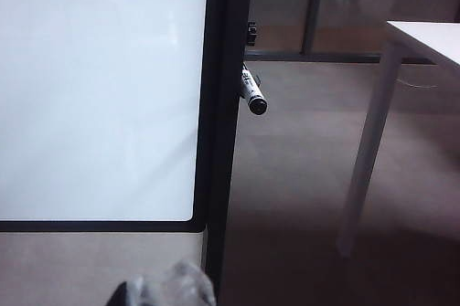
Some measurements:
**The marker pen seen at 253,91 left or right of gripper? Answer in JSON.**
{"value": "right"}

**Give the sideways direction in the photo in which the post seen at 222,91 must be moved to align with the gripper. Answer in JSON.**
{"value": "left"}

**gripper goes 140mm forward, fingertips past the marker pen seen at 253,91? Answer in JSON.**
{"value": false}

